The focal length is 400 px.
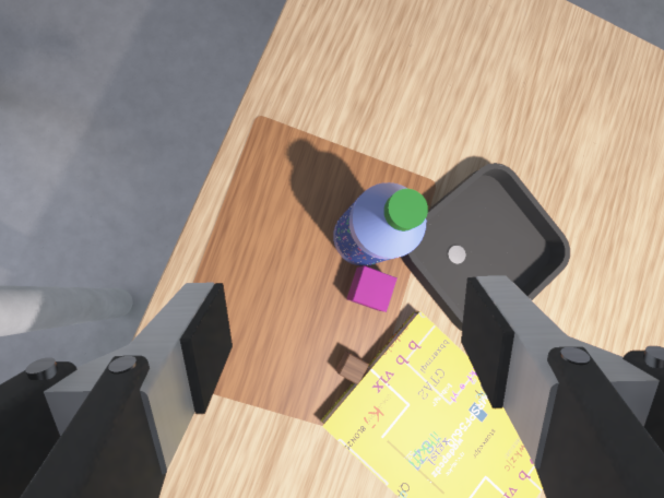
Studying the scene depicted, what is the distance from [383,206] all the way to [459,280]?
18.9 centimetres

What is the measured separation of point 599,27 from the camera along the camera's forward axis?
524mm

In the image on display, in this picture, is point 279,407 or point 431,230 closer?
point 279,407

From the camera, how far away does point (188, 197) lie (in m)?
1.33

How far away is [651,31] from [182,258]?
215.8 cm

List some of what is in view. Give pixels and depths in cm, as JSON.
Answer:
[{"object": "bottle", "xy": [381, 225], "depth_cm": 31.5}, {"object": "tray", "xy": [487, 239], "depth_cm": 46.5}, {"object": "cube", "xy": [371, 288], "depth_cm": 40.5}, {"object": "coin", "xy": [457, 255], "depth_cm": 45.5}, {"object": "book", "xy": [433, 428], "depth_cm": 41.7}, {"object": "block", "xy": [352, 367], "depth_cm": 40.7}]

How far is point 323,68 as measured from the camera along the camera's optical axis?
463 mm

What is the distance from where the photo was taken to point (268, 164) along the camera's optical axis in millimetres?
440

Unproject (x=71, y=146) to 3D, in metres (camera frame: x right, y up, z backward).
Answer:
(-0.828, 0.325, -1.296)

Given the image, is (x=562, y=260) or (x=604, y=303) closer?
(x=562, y=260)

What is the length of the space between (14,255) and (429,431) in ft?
4.45

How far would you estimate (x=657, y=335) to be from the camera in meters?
0.49

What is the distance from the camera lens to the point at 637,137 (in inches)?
20.28

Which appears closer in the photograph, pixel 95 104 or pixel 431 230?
pixel 431 230

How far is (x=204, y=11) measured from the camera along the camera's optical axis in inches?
55.38

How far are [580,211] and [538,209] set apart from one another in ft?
0.27

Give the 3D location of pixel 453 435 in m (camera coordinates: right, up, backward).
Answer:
(0.127, -0.194, -0.420)

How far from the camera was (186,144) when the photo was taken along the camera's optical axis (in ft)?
4.43
